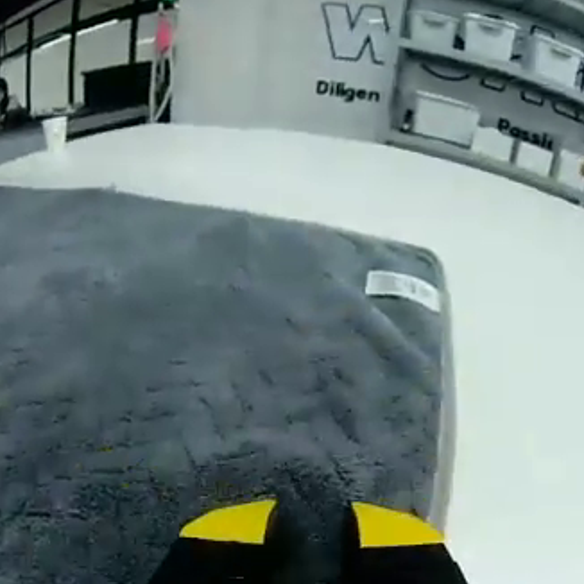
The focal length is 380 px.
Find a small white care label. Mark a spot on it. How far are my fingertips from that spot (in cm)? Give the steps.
Where the fingertips would meet: pixel (331, 486), depth ~ 12.8 cm
Small white care label: pixel (384, 283), depth ~ 25.3 cm
Forward = object depth - fingertip depth = 25.3 - 12.8 = 12.5 cm
Right of the fingertips ~ 4.6 cm
Down from the fingertips ~ -8.8 cm
Distance = sqrt(forward**2 + right**2 + down**2) = sqrt(12.5**2 + 4.6**2 + (-8.8)**2) = 16.0 cm
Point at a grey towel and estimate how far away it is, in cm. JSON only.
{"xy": [94, 368], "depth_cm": 16.4}
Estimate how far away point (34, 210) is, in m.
0.346
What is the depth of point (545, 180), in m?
1.783
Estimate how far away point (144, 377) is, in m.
0.164
